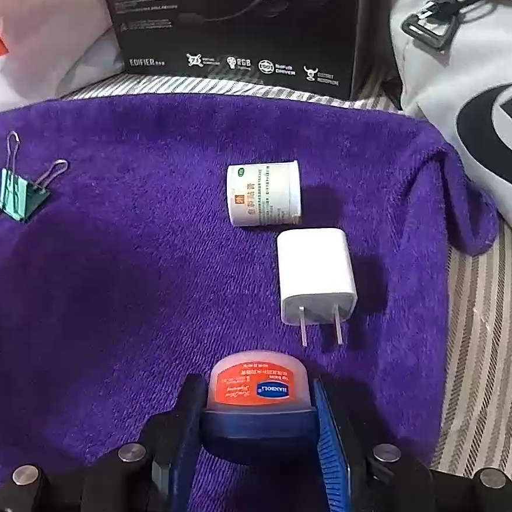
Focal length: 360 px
The breadth of the small white roll at column 264, row 193 is about 3.1 centimetres.
Comparing the small white roll at column 264, row 193 with the white charger plug at column 315, row 277, the object at greater depth is the small white roll.
